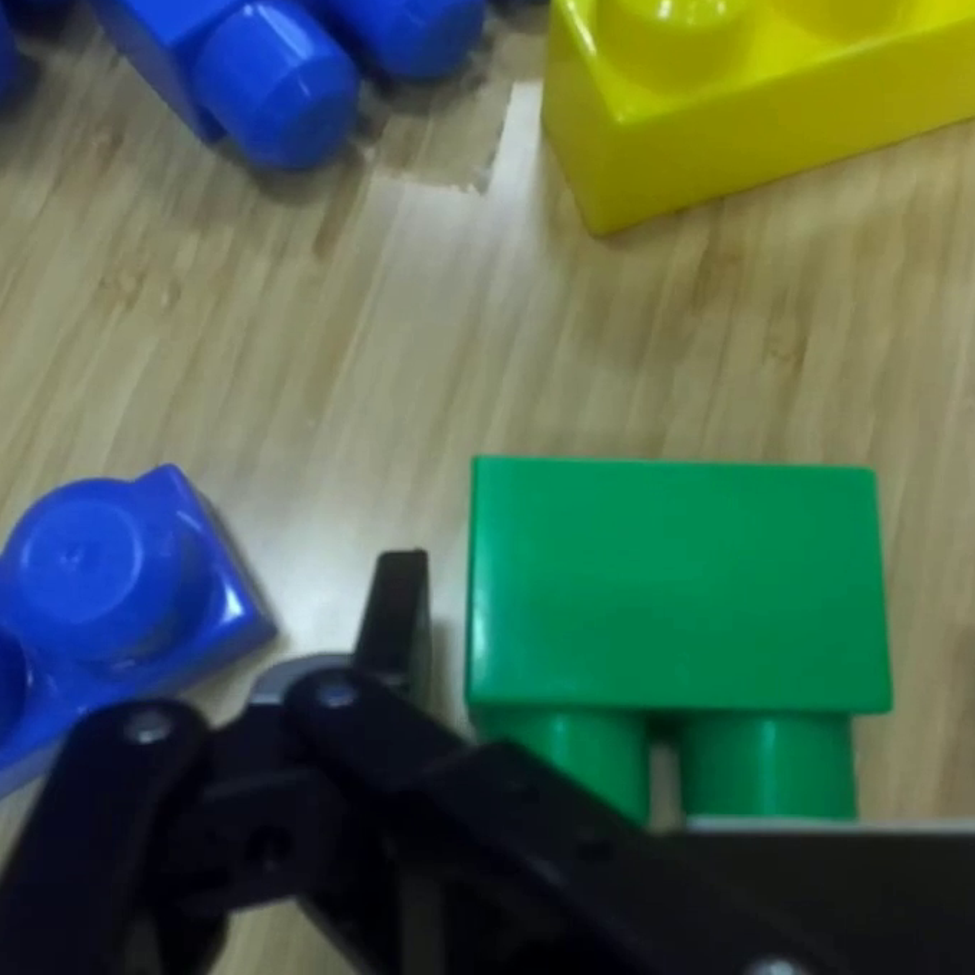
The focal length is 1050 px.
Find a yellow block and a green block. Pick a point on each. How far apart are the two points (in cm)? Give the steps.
Yellow block: at (751, 58), depth ~ 18.3 cm
Green block: at (675, 582), depth ~ 15.4 cm
Difference in the image plane ~ 9.0 cm
Depth difference = 18.3 - 15.4 = 2.9 cm
Straight-line distance = sqrt(difference in the image plane**2 + depth difference**2) = sqrt(9.0**2 + 2.9**2) = 9.5 cm
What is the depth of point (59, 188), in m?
0.216
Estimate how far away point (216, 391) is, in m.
0.203
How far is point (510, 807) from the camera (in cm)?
9.0
